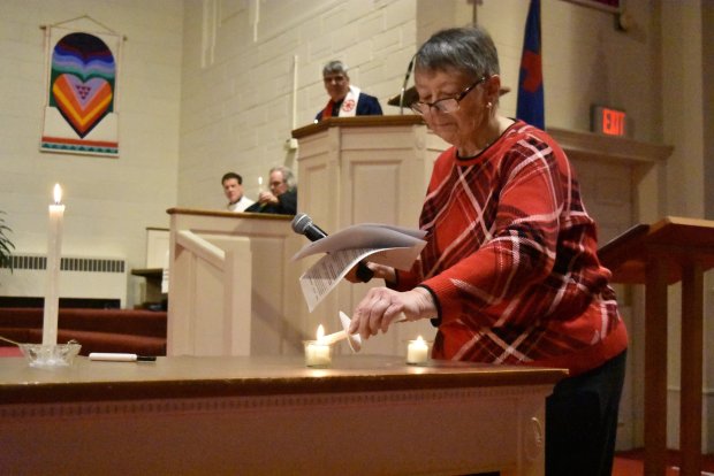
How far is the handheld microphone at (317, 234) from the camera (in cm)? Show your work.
Edges: (294, 217), (372, 278)
Physical span across the line of sight ≈ 19.4 cm
Span in pixels = √((372 − 294)² + (278 − 217)²) = 99 px
Focal length ≈ 870 px
Distance = focal length × physical span / span in pixels = 870 × 19.4 / 99 = 170.5 cm
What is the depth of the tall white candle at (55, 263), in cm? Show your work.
Edges: (58, 183), (49, 345)
Physical span across the line of sight ≈ 23.4 cm
Span in pixels = √((58 − 49)² + (345 − 183)²) = 162 px
Distance = focal length × physical span / span in pixels = 870 × 23.4 / 162 = 125.7 cm
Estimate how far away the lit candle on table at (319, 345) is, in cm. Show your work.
Edges: (319, 324), (321, 368)
Physical span across the line of sight ≈ 7.0 cm
Span in pixels = √((321 − 319)² + (368 − 324)²) = 44 px
Distance = focal length × physical span / span in pixels = 870 × 7.0 / 44 = 138.4 cm
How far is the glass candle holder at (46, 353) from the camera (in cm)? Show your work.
Edges: (19, 349), (81, 346)
Physical span across the line of sight ≈ 8.6 cm
Span in pixels = √((81 − 19)² + (349 − 346)²) = 62 px
Distance = focal length × physical span / span in pixels = 870 × 8.6 / 62 = 120.7 cm
